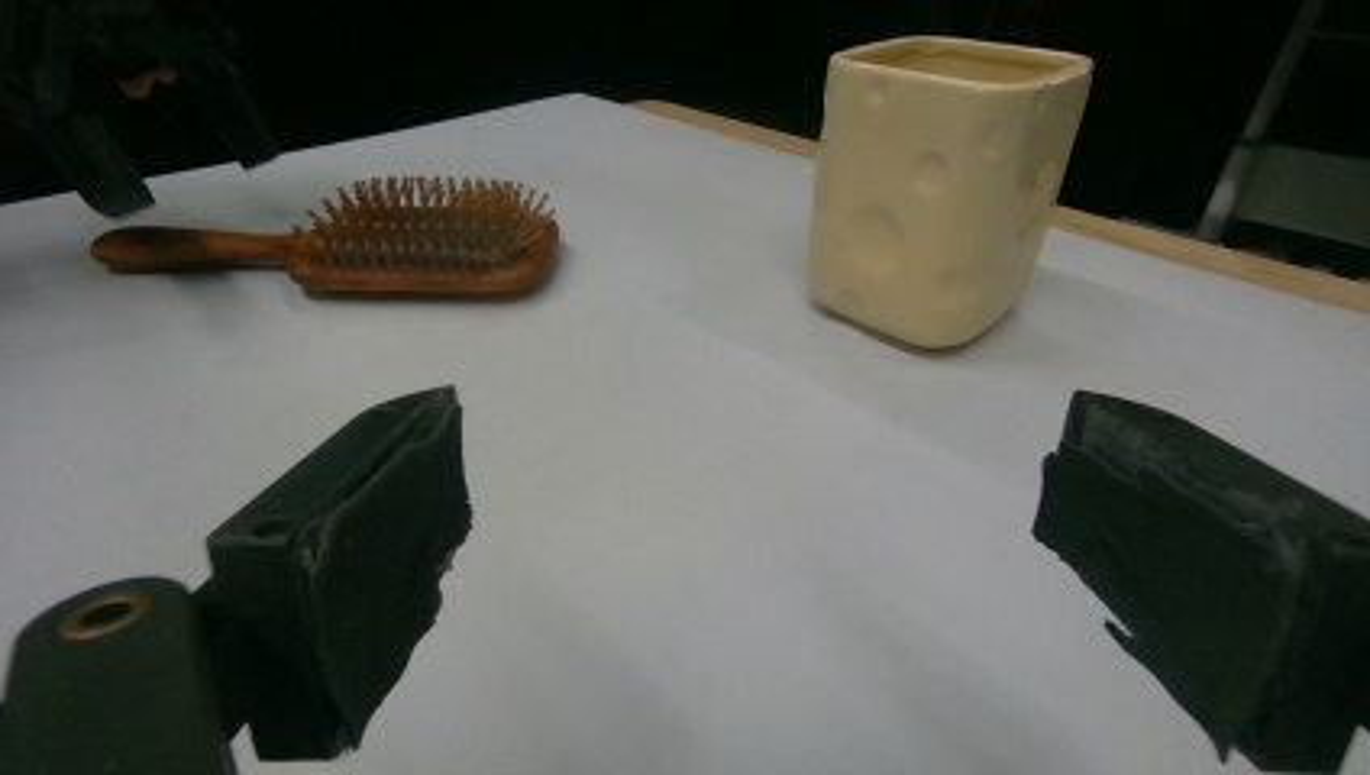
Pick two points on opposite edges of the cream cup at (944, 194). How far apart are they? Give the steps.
True size: about 9.6 cm
Endpoints: (817, 179), (1051, 207)
Size in the image = sqrt((1051 - 817)^2 + (207 - 179)^2) = 236 px
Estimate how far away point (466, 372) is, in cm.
29.2
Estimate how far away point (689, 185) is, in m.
0.47
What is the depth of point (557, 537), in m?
0.22
